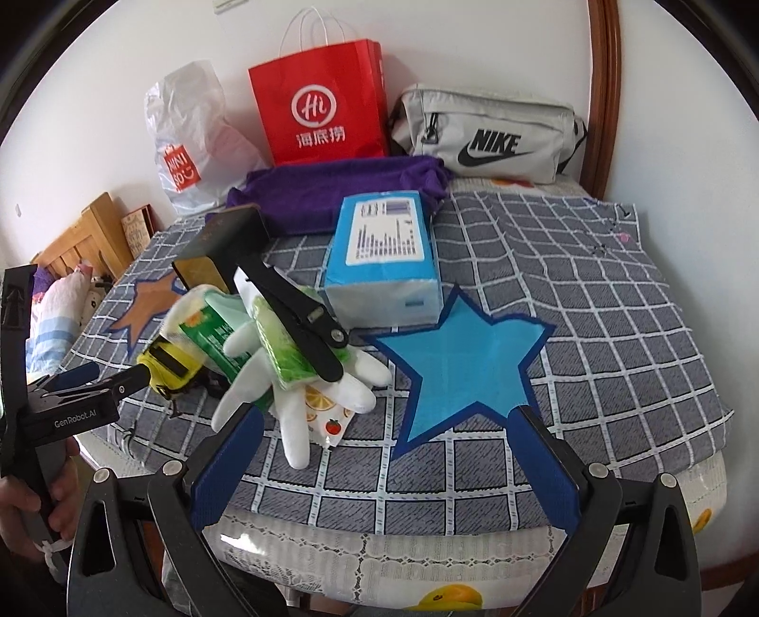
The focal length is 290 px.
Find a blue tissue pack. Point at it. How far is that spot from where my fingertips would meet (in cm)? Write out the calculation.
Where the fingertips would meet: pixel (387, 403), depth ≈ 12.9 cm
Blue tissue pack: pixel (383, 277), depth ≈ 22.1 cm
Forward = object depth - fingertip depth = 22.1 - 12.9 = 9.2 cm
Right of the fingertips ≈ -0.3 cm
Down from the fingertips ≈ -7.1 cm
Distance = √(forward² + right² + down²) = √(9.2² + (-0.3)² + (-7.1)²) = 11.6 cm
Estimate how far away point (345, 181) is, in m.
0.486
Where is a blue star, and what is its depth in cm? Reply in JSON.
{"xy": [465, 365], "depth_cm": 22.2}
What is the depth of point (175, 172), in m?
0.417
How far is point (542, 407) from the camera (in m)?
0.190
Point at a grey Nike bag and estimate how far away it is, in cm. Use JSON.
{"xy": [480, 134], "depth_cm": 41.1}
